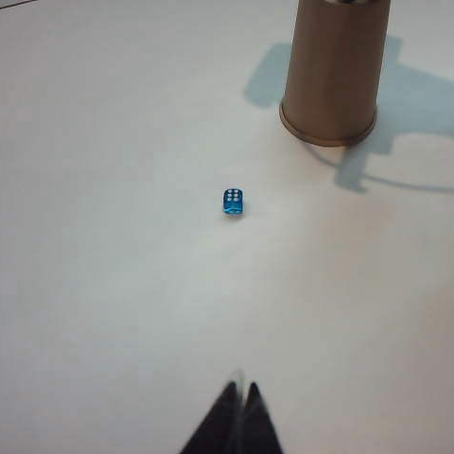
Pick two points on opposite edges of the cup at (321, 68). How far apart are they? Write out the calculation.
True size ~ 5.8 cm
Opposite edges: (289, 65), (379, 75)
Size in the image = sqrt((379 - 289)**2 + (75 - 65)**2) = 91 px
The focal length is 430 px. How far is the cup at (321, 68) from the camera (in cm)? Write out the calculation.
Distance from the camera = focal length * true size / size in the image = 430 * 5.8 / 91 = 27.4 cm
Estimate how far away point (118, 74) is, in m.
0.342
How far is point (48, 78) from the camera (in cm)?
33.6
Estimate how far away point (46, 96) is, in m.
0.324
